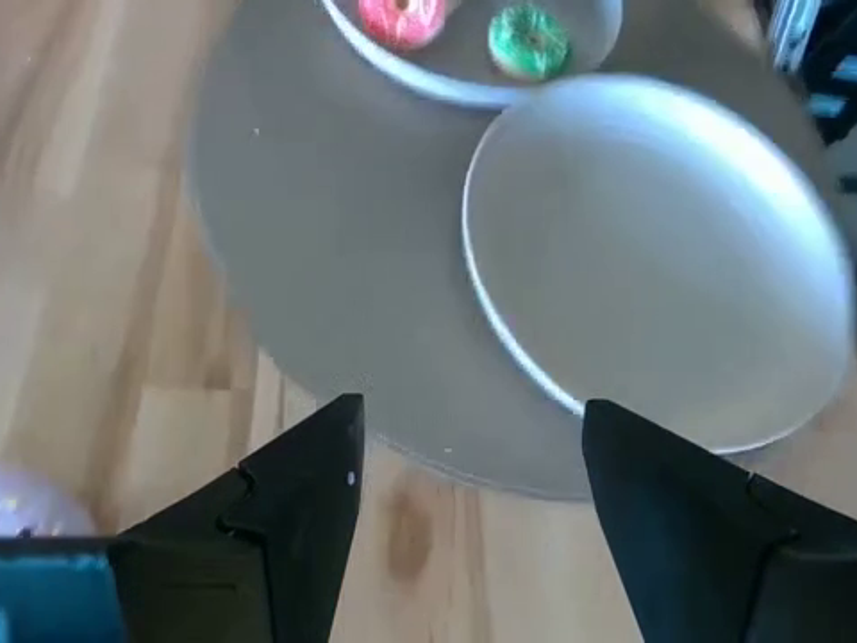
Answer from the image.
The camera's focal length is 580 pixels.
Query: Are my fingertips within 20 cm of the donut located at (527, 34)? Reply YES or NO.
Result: NO
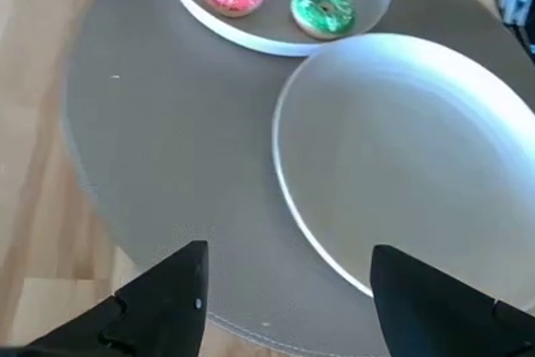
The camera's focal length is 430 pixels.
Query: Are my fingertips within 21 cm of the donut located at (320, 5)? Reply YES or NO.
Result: NO
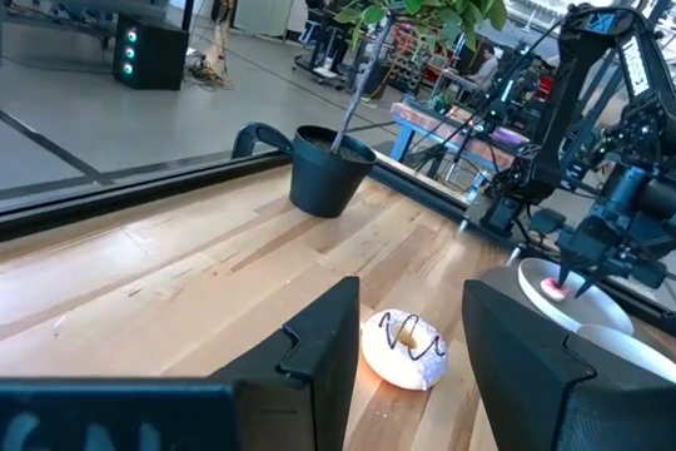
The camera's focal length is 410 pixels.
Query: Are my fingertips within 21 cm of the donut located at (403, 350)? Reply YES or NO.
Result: NO
